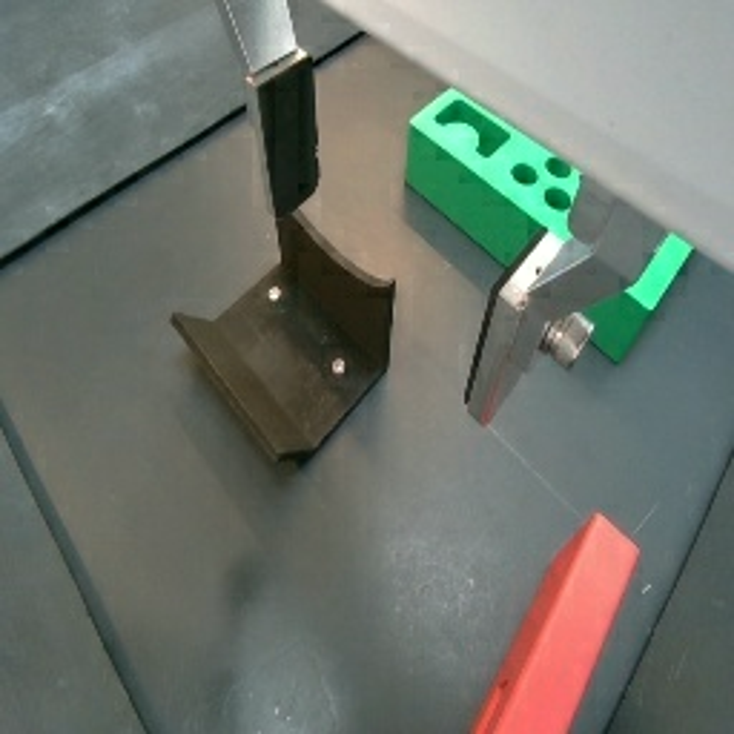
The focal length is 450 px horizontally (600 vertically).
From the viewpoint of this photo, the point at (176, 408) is 329 mm away.
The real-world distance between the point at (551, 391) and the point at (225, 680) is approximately 267 mm.
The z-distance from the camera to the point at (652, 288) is 317 mm.
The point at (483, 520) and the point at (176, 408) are 225 mm apart.
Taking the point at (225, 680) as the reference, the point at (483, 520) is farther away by 42 mm.
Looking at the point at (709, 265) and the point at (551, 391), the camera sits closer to the point at (551, 391).
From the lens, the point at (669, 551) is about 285 mm away.
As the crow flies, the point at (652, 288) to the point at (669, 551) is 136 mm.
